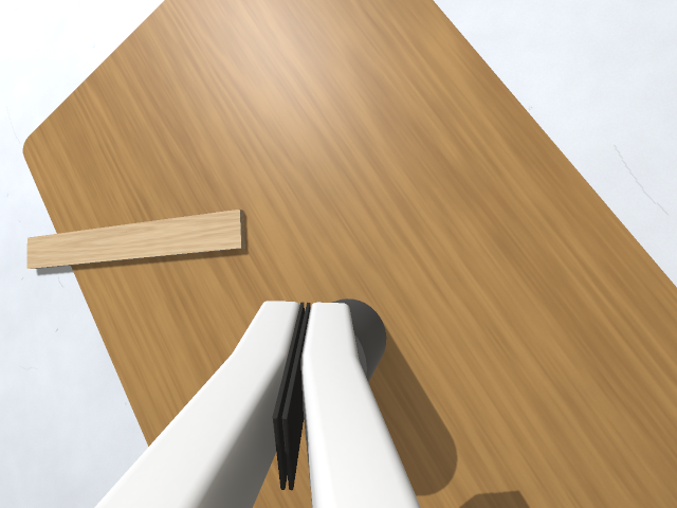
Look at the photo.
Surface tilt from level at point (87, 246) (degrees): 0
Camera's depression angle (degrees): 74
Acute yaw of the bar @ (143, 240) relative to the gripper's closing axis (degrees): 5
